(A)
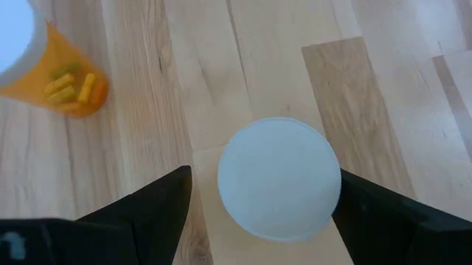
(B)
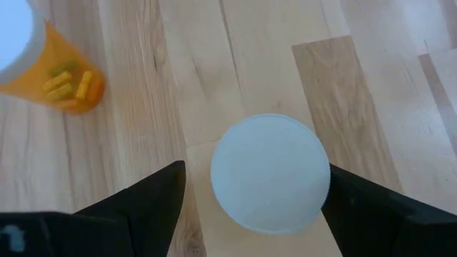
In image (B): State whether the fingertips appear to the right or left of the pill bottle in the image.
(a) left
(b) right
b
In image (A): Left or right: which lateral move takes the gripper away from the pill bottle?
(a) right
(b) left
a
